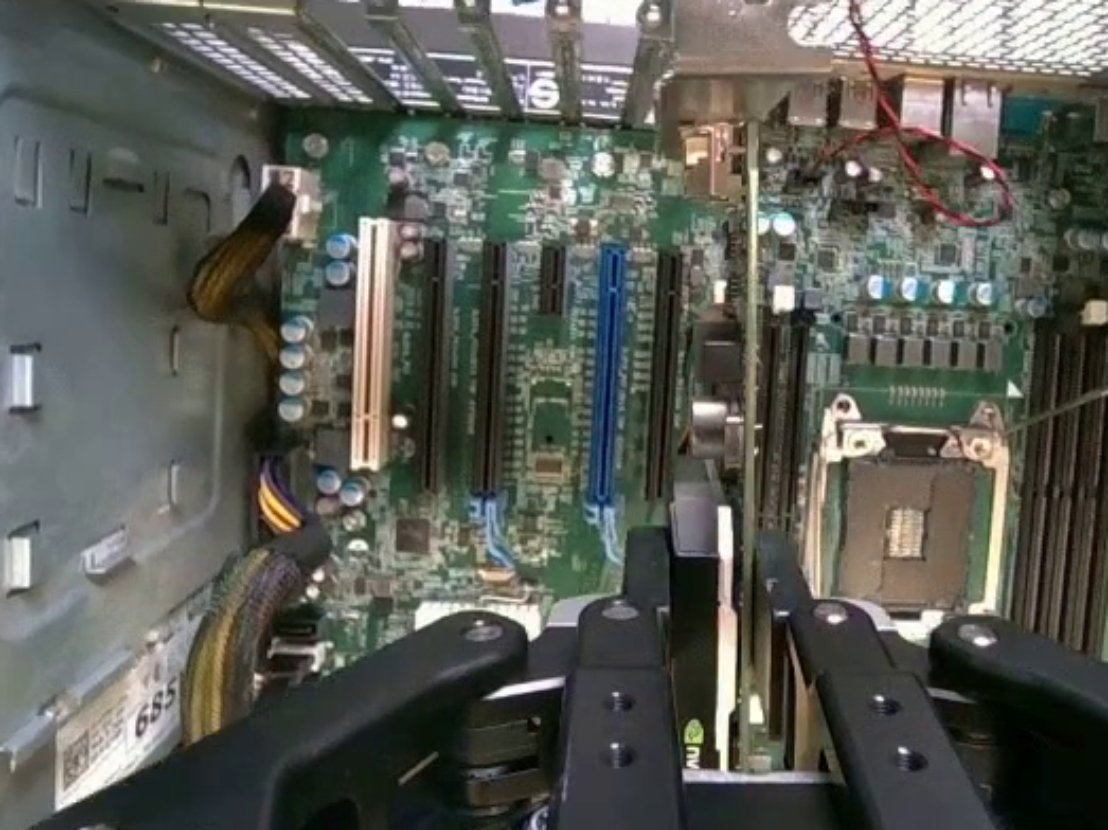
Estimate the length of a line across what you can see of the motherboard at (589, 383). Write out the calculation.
Physical size: about 29.9 cm
Edge pixels: (278, 390), (1102, 373)
Apparent size = sqrt((1102 - 278)^2 + (390 - 373)^2) = 824 px
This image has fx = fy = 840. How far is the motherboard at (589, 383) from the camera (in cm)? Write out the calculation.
Depth = focal length * physical size / apparent size = 840 * 29.9 / 824 = 30.5 cm
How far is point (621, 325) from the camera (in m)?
0.298
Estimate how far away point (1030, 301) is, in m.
0.304
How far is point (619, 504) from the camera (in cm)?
30.3
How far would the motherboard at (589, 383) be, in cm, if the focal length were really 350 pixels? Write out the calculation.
Depth = focal length * physical size / apparent size = 350 * 29.9 / 824 = 12.7 cm
